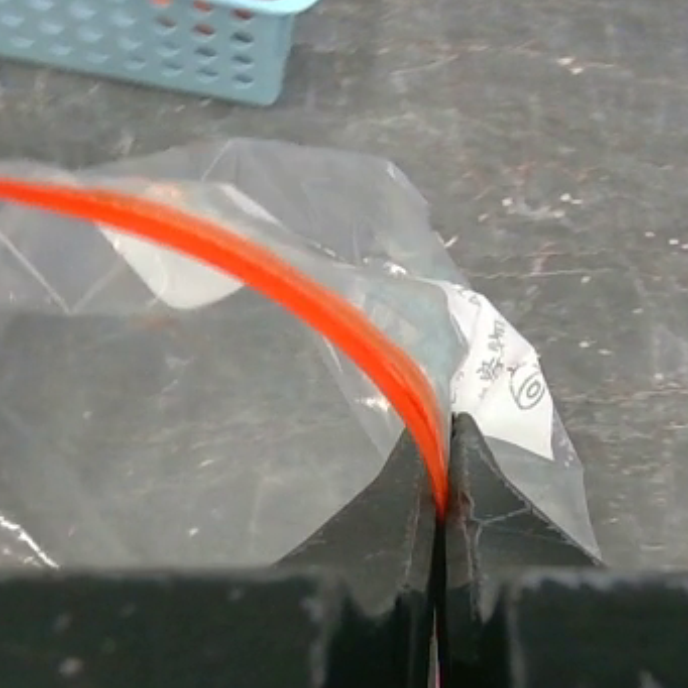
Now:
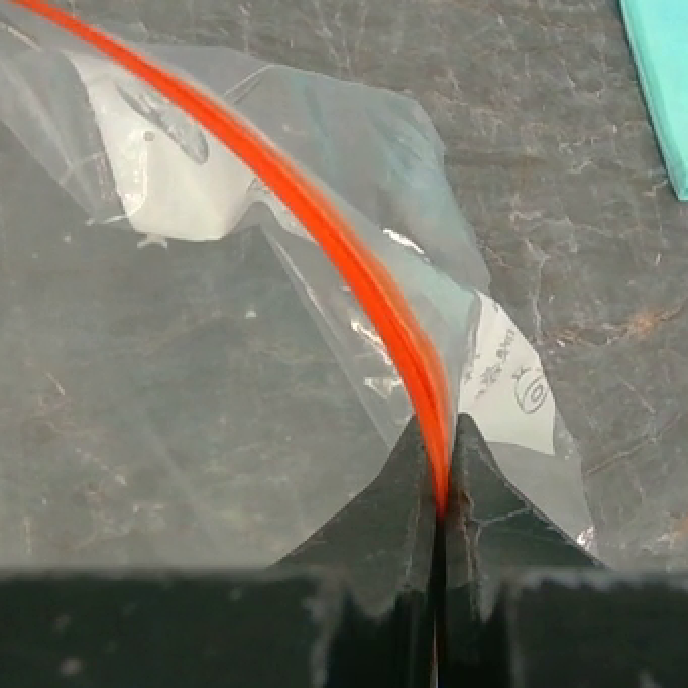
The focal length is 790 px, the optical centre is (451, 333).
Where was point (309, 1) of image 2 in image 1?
[586, 88]
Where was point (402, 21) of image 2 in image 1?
[664, 105]
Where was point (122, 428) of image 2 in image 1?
hidden
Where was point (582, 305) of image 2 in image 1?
out of view
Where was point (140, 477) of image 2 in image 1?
hidden
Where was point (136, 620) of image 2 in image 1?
on the gripper
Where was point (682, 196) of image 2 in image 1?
out of view
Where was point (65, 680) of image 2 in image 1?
on the gripper
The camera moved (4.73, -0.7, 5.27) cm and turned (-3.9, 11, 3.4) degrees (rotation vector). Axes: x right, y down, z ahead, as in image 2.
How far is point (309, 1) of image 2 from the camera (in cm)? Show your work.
Match in image 1: (586, 88)
Lens distortion: small
Corrected for the turn = (586, 88) rotated by (3.9, -11, -3.4) degrees = (418, 28)
Parallax in x = 418 - 309 = 109 px
Pixels from centre = 418 - 451 = -33 px
Depth = (focal length × move right - pixels from centre × move ahead) / parallax = (790 × 4.73 - (-33) × 5.27) / 109 = (3736.7 - (-173.91)) / 109 = 3910.61 / 109 = 35.9 cm
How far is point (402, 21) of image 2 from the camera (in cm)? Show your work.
Match in image 1: (664, 105)
Lens distortion: small
Corrected for the turn = (664, 105) rotated by (3.9, -11, -3.4) degrees = (495, 46)
Parallax in x = 495 - 402 = 93 px
Pixels from centre = 495 - 451 = 44 px
Depth = (focal length × move right - pixels from centre × move ahead) / parallax = (790 × 4.73 - 44 × 5.27) / 93 = (3736.7 - 231.88) / 93 = 3504.82 / 93 = 37.7 cm
